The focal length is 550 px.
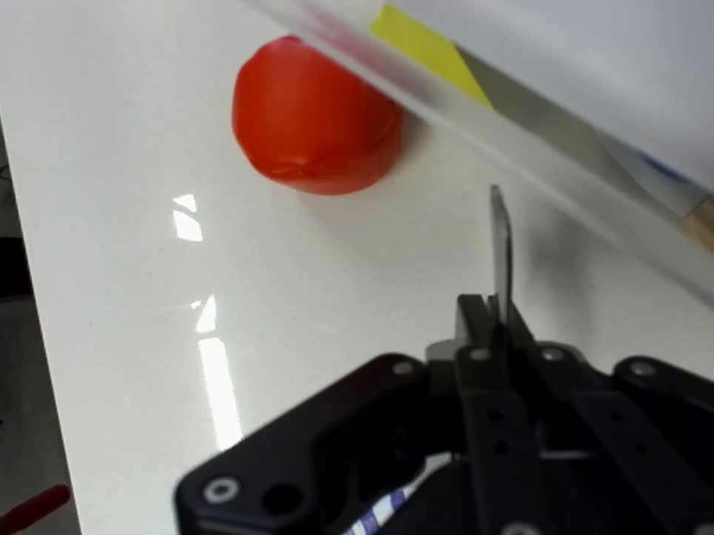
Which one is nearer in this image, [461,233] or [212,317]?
[461,233]

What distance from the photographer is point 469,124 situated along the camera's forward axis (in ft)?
0.673

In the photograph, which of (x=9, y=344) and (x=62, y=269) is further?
(x=9, y=344)

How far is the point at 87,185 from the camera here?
24.6 centimetres

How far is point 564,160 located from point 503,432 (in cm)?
13.5

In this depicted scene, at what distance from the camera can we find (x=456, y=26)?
20.7 cm

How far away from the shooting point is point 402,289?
21.3 cm

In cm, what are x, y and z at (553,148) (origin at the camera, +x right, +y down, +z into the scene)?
(7.3, -4.4, 19.8)

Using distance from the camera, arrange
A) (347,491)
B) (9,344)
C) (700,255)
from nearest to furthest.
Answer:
1. (347,491)
2. (700,255)
3. (9,344)

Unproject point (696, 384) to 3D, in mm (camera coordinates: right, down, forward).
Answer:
(71, 25, 111)

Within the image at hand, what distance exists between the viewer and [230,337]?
0.231m

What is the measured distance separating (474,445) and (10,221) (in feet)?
4.845

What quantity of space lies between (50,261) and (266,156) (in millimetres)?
132

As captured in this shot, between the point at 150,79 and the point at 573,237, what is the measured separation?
0.185m

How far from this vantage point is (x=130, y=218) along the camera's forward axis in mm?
241

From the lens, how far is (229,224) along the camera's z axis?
230 millimetres

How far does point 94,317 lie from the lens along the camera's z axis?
24.7cm

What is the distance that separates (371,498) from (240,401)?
0.129m

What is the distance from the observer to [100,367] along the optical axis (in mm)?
247

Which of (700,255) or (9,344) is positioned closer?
(700,255)

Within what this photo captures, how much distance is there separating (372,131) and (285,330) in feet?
0.298

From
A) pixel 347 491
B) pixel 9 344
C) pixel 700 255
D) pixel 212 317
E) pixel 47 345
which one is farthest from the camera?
pixel 9 344

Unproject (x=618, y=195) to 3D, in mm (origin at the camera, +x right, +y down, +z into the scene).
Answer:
(93, -26, 191)
